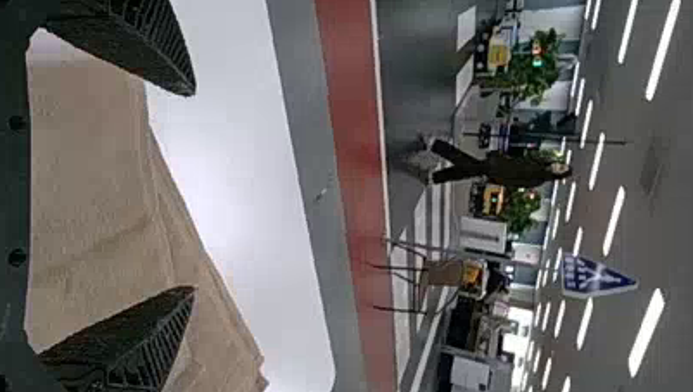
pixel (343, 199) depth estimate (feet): 9.1
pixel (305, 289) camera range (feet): 2.2
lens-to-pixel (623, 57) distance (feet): 23.2
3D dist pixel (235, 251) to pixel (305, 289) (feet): 0.7
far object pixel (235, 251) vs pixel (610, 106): pixel (610, 106)
